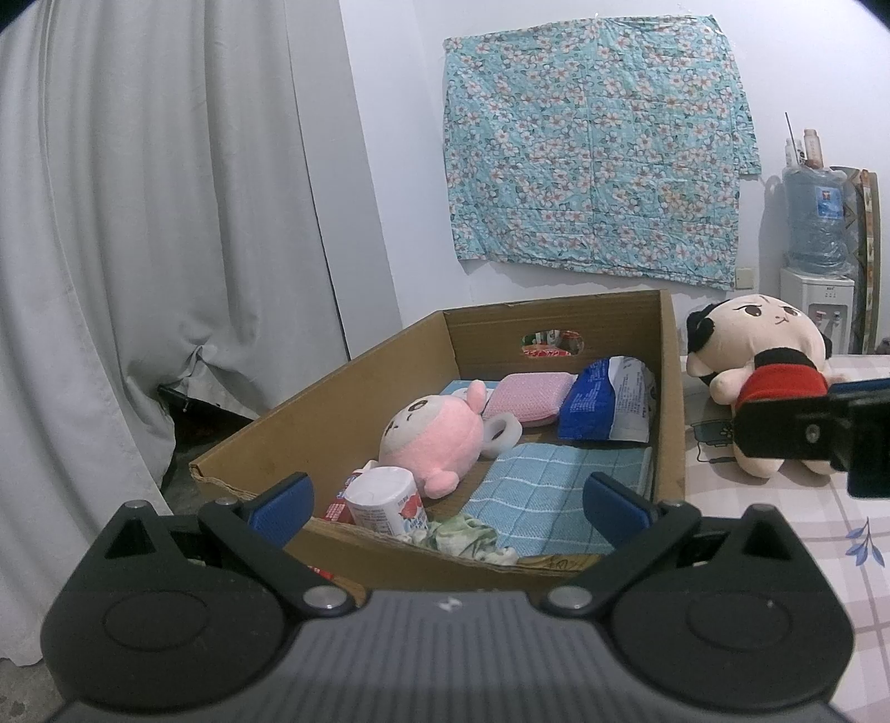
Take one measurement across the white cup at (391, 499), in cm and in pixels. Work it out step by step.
Real size ≈ 4.5 cm
Opposite edges: (350, 513), (417, 491)
Size in the image = √((417 − 350)² + (513 − 491)²) = 71 px
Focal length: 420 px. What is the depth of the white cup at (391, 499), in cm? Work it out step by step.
Distance = focal length × real size ÷ size in the image = 420 × 4.5 ÷ 71 = 26.6 cm
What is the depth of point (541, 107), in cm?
144.2
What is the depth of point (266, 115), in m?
1.333
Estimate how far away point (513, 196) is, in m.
1.646
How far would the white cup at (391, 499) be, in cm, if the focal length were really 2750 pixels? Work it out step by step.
Distance = focal length × real size ÷ size in the image = 2750 × 4.5 ÷ 71 = 174.3 cm
